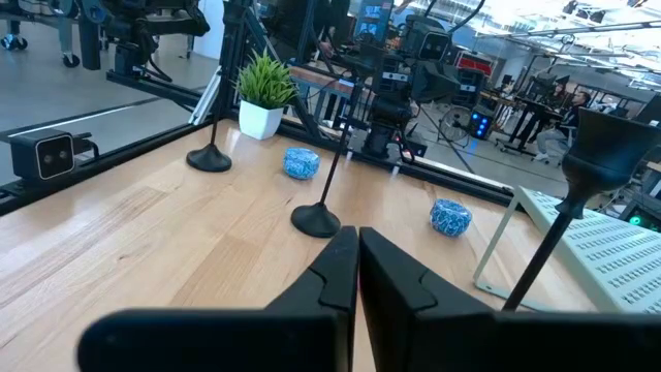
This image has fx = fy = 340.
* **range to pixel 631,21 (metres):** 3.91
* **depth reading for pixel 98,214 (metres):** 0.35
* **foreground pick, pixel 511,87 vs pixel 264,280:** pixel 264,280
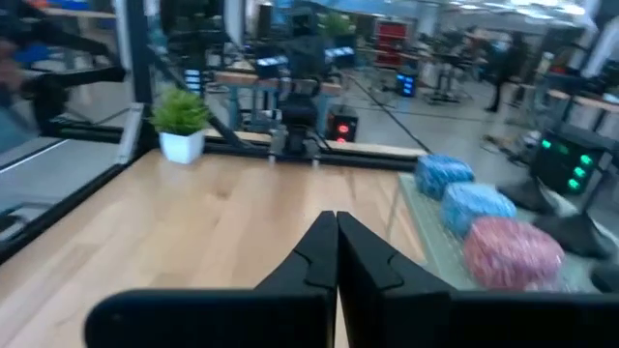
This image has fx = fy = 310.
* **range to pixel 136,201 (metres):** 0.54
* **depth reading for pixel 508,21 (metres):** 4.57
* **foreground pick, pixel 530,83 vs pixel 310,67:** pixel 310,67
